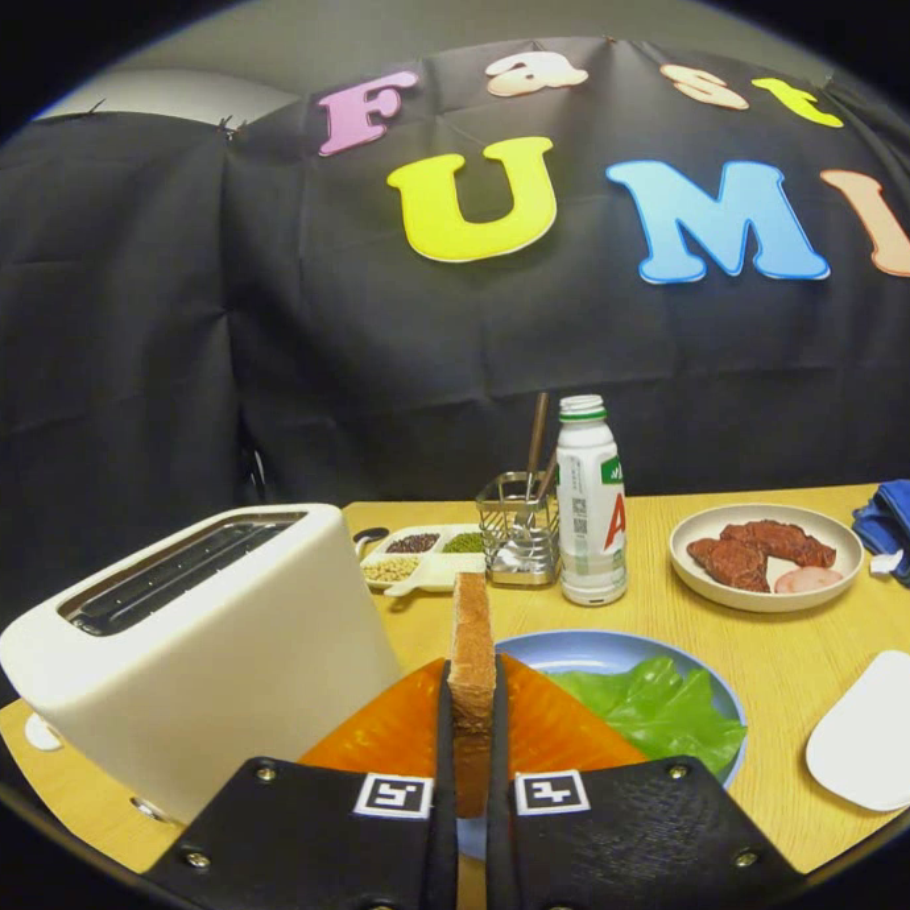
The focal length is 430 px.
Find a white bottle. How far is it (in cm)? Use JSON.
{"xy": [591, 507], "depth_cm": 33.7}
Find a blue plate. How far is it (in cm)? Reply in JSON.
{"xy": [591, 649], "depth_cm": 28.2}
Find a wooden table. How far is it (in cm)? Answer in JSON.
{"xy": [809, 633], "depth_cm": 24.3}
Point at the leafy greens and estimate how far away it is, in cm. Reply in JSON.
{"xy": [657, 706], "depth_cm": 20.2}
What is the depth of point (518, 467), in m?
0.736
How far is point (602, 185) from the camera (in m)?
0.550
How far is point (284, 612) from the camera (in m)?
0.172
